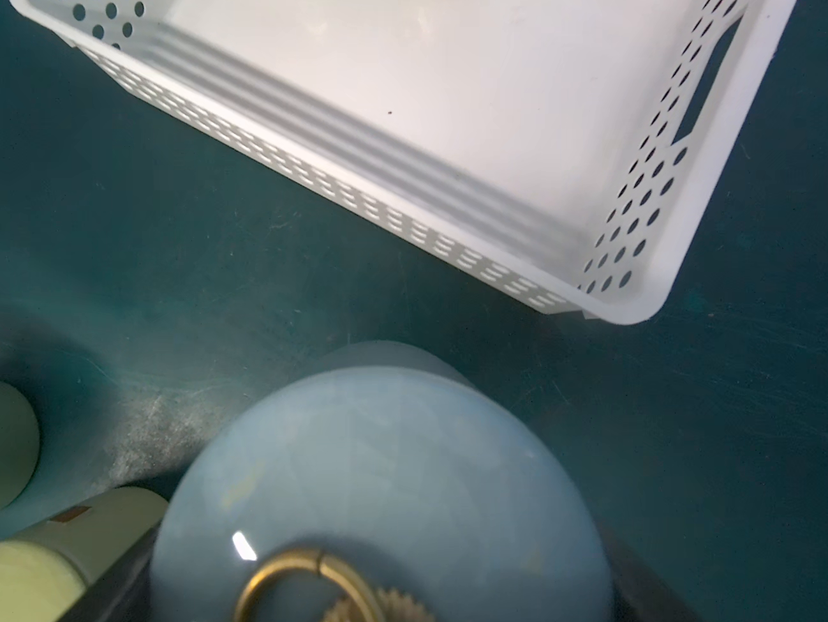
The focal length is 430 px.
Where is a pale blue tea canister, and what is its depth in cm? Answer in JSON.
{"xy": [380, 496], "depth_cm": 6.9}
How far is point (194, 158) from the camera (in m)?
0.285
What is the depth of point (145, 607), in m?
0.077
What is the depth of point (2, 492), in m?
0.251
